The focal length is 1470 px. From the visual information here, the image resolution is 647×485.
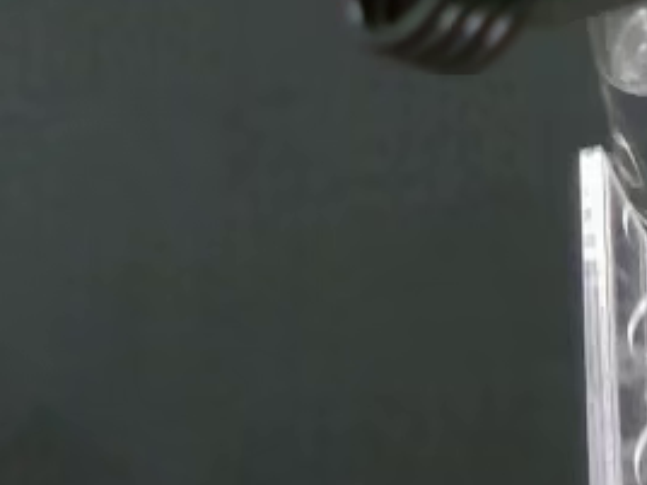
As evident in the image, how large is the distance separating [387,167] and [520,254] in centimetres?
5.0

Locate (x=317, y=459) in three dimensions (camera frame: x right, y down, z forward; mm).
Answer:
(-1, 55, 372)

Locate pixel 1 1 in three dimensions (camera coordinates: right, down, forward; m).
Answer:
(-0.108, -0.081, 0.497)

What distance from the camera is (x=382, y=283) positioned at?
386 mm

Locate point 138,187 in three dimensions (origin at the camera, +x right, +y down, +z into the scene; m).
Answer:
(-0.054, -0.016, 0.436)

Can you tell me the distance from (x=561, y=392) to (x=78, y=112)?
187 millimetres

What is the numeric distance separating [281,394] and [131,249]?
72mm

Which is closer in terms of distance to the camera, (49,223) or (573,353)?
(573,353)

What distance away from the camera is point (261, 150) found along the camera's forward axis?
1.387ft

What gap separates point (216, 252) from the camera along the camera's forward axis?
414 millimetres

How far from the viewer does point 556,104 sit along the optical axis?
388mm

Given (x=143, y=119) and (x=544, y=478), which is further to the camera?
(x=143, y=119)

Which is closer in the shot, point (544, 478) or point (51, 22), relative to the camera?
point (544, 478)

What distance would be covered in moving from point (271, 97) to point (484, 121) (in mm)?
69

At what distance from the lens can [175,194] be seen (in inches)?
16.89

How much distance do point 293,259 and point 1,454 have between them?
98 millimetres

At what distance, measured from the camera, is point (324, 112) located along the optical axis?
1.375 feet

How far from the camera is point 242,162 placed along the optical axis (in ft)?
1.391

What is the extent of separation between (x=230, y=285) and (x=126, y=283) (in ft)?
0.112

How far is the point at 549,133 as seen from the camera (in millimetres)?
384

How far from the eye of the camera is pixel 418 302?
379mm
